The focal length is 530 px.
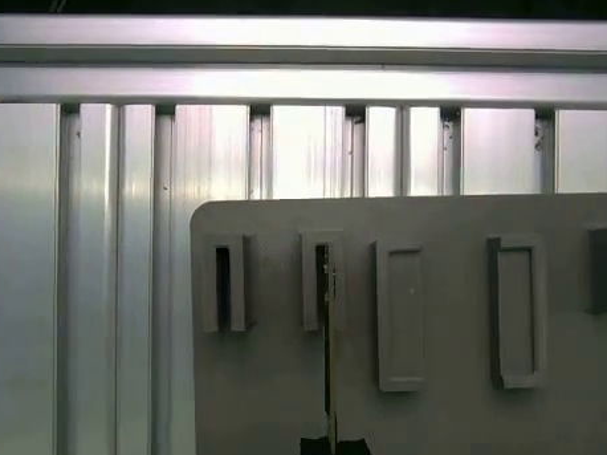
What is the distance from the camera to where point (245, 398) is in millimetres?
207

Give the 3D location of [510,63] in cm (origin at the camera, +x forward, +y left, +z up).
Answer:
(22.6, -8.8, 6.9)

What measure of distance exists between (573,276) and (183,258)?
0.523 feet

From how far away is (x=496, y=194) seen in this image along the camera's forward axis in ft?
0.720

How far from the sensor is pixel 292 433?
205 mm

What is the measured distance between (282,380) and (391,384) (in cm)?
4.3

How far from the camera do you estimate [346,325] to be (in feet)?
0.674

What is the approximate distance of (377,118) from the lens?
22.3 cm

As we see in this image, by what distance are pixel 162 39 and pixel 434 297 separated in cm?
15.4

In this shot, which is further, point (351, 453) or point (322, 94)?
point (322, 94)

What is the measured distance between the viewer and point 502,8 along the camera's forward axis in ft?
3.502

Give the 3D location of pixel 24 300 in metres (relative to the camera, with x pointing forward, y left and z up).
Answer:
(0.219, 0.118, -0.031)

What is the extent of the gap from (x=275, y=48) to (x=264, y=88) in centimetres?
1.7

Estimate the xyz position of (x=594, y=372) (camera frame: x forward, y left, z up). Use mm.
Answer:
(207, -117, -58)

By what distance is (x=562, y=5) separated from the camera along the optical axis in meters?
1.073

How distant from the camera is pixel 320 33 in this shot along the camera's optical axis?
0.223 meters

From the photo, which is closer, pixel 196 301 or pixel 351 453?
pixel 351 453

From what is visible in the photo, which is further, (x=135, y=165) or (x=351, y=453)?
(x=135, y=165)

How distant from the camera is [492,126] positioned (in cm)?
22.2

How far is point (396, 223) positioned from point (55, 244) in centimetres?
14.3
